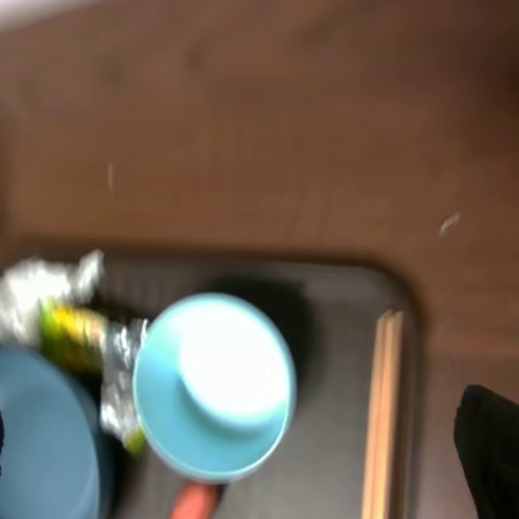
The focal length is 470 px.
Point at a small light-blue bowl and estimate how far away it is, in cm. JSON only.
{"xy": [211, 449], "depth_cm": 34.1}
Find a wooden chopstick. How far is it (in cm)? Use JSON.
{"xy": [387, 355], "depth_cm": 31.7}
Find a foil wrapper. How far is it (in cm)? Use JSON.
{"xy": [38, 281], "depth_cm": 43.2}
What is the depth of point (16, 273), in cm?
46.0
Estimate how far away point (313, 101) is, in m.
0.367
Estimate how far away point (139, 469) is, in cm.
38.9
